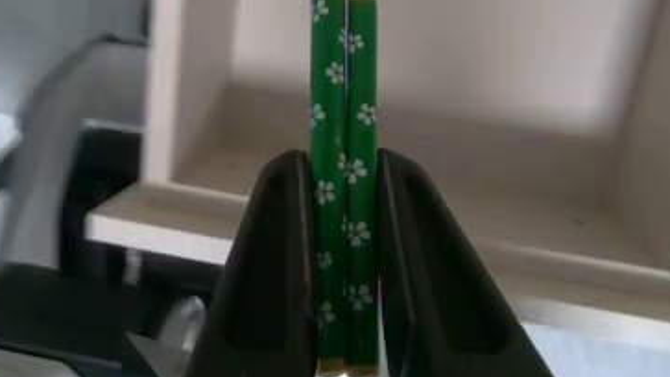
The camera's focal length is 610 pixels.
Query: How far would I have to move to get from the point at (648, 8) to the point at (473, 145) in a straight line? I need it in centimeters. A rough figure will do.
Result: about 16 centimeters
Query: I'd like to know how much farther the point at (59, 243) is than the point at (226, 146) from where the camera is. I need it in centimeters. A rough figure will do.
Result: about 19 centimeters
Query: What's the distance from my viewpoint to the point at (473, 145)? I need it in centimeters. A rough figure will do.
Result: about 51 centimeters
Query: Is the point at (512, 272) set back farther from the camera than the point at (539, 137)? Return a boolean.
Result: false
Query: How much distance separates the camera from the point at (58, 174)? I need it in centimeters. A rough figure will do.
Result: about 67 centimeters
Query: How far is the point at (648, 8) from me, looking through this camera? I need it in centimeters. A rough figure will do.
Result: about 46 centimeters
